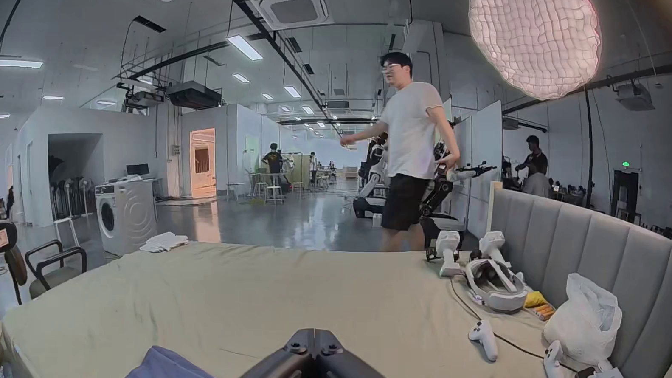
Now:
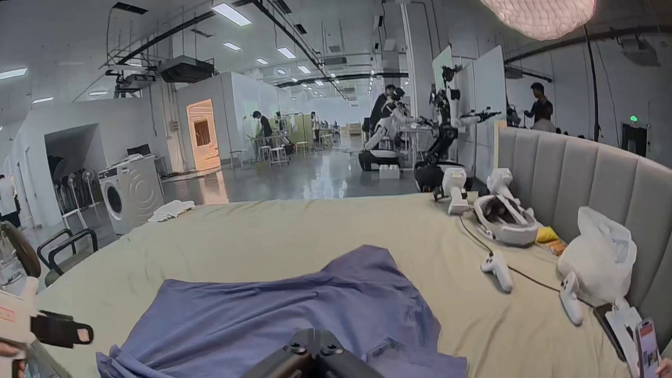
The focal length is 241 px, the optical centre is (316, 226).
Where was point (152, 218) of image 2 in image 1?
[144, 247]
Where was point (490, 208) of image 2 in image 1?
[481, 271]
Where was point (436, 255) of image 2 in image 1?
[425, 321]
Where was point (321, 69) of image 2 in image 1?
[324, 111]
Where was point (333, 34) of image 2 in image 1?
[338, 77]
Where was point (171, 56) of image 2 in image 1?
[181, 79]
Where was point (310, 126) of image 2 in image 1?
[308, 167]
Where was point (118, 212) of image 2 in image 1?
[110, 229]
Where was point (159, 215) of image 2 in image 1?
[152, 245]
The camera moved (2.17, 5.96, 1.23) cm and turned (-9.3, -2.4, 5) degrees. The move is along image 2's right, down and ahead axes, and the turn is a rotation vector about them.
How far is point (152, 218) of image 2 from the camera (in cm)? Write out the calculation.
Same point in image 1: (144, 247)
Lens distortion: too large to triangulate
Depth ≈ 122.6 cm
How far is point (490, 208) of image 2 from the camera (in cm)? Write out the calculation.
Same point in image 1: (481, 271)
Lens distortion: too large to triangulate
Depth ≈ 75.1 cm
